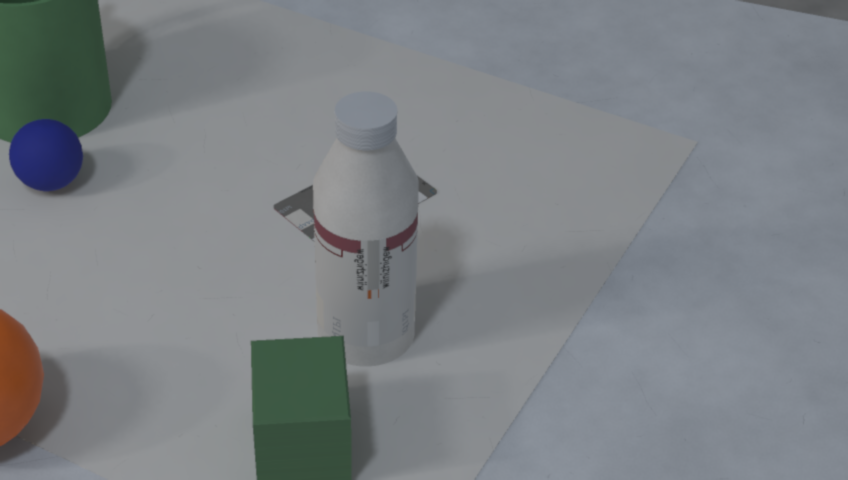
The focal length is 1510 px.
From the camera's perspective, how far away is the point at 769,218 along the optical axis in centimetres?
90.5

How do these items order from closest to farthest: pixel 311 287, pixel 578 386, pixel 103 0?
pixel 578 386 → pixel 311 287 → pixel 103 0

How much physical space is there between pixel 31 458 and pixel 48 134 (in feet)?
0.704

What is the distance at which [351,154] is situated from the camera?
2.385ft

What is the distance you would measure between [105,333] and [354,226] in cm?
16.8

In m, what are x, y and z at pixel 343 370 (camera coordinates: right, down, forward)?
(-0.039, 0.063, 0.733)

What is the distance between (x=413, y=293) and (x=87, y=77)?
0.273m

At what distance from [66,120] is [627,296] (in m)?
0.360

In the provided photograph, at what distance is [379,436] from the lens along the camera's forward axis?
0.766 meters

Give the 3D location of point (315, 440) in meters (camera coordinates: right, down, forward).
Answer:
(-0.052, 0.095, 0.718)

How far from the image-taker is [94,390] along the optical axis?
30.91 inches

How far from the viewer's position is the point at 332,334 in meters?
0.796

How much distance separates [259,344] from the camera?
74.5 cm

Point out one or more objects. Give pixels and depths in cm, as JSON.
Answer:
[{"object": "block", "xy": [301, 409], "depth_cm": 71.3}]

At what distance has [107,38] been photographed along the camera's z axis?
1.029 metres

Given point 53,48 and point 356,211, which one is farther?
point 53,48

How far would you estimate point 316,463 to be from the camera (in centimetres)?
72.9

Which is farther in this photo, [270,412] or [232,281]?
[232,281]
